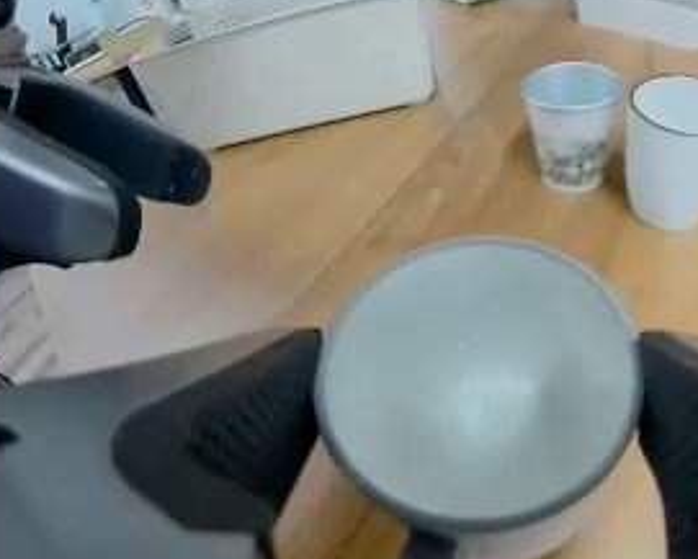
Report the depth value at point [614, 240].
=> I'd say 9.1 inches.
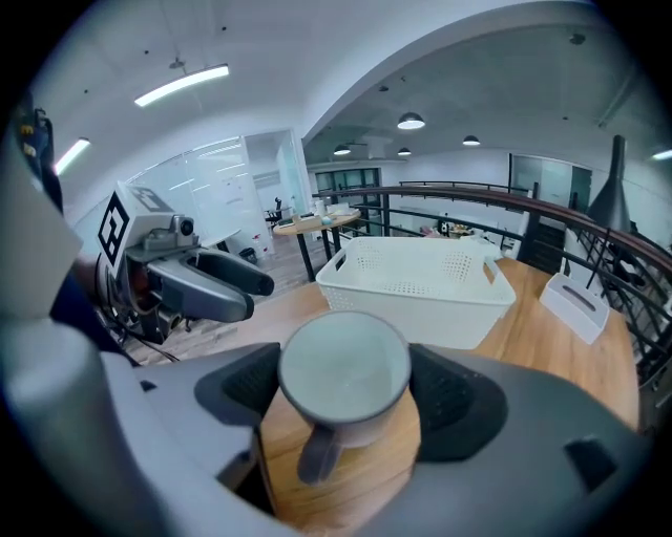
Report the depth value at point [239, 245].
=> I'd say 104.4 inches.
